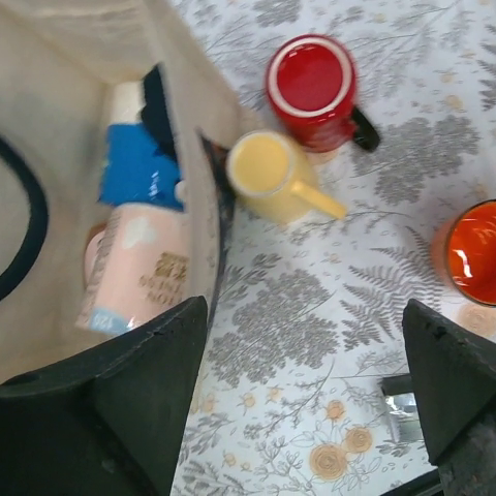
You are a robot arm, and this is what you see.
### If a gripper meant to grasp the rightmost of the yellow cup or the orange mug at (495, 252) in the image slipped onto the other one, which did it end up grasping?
The yellow cup

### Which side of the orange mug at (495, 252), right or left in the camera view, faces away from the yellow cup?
Right

